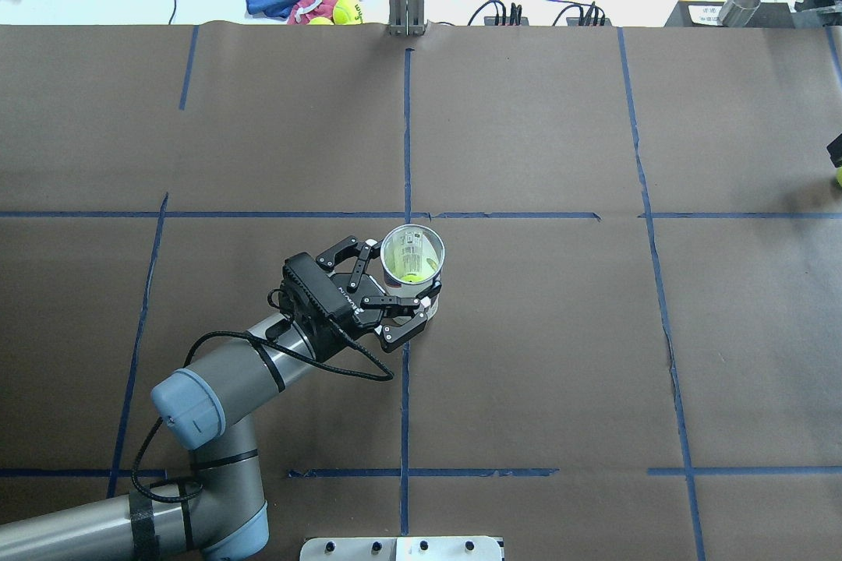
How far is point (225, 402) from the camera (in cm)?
52.9
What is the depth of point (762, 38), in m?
1.031
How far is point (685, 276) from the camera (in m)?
0.860
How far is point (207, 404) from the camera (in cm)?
52.0
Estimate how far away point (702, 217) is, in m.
0.897
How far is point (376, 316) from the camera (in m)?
0.619
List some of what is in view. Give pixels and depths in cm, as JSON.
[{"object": "aluminium frame post", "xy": [406, 17], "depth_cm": 99.2}, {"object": "tennis balls beside cloth", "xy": [344, 12], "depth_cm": 111.3}, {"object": "small metal cylinder", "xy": [736, 12], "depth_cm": 107.5}, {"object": "blue cloth", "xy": [280, 10], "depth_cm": 117.6}, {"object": "pink cloth", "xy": [302, 12], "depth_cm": 115.8}]
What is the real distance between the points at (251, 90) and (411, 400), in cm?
62.3
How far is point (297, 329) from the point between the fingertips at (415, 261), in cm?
17.9
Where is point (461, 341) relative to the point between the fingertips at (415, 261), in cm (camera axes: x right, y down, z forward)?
6.7, 11.6, 14.3
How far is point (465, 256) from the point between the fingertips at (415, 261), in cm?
21.2
